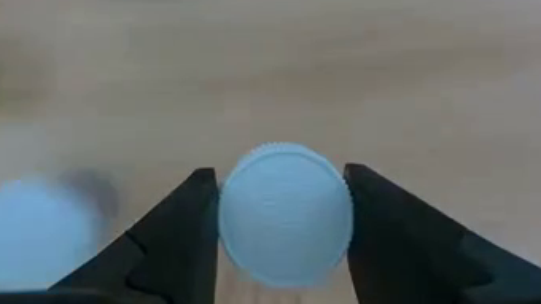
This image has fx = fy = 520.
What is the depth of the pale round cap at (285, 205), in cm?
9.5
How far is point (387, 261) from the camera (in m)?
0.08
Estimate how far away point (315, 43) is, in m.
0.17
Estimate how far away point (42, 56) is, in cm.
16.1
